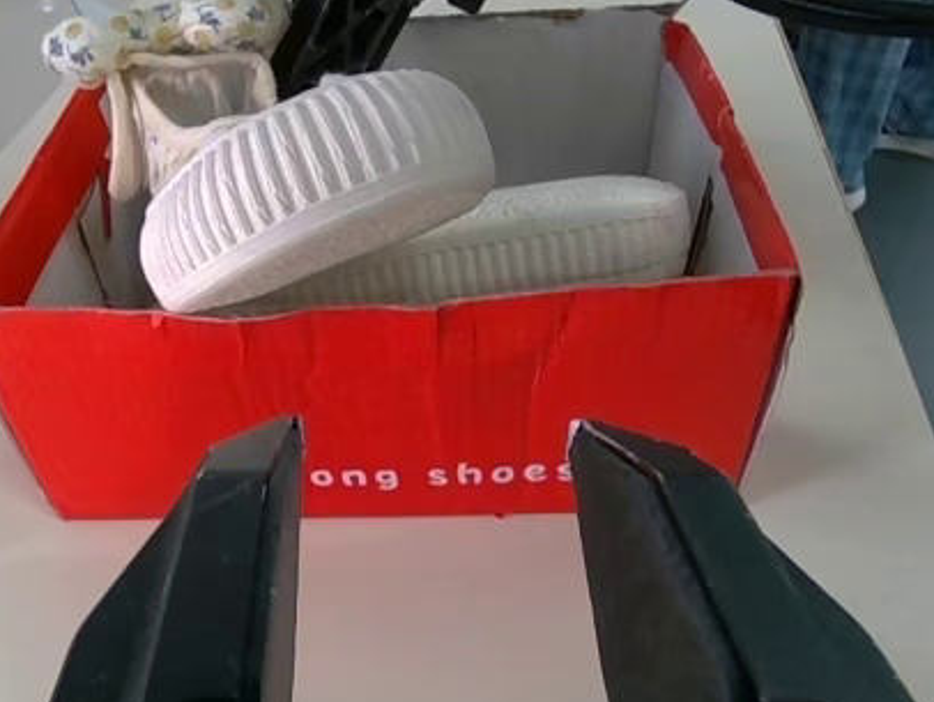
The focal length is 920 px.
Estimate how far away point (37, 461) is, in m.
0.240
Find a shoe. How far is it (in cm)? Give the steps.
Location: (362, 162)
Opposite edges: (142, 247), (476, 116)
Apparent span = √((476 - 142)² + (247 - 116)²) = 359 px
Physical span ≈ 7.8 cm
Depth = focal length · physical span / apparent span = 920 · 7.8 / 359 = 20.0 cm
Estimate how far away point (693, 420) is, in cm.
21.3
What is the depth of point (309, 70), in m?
0.246
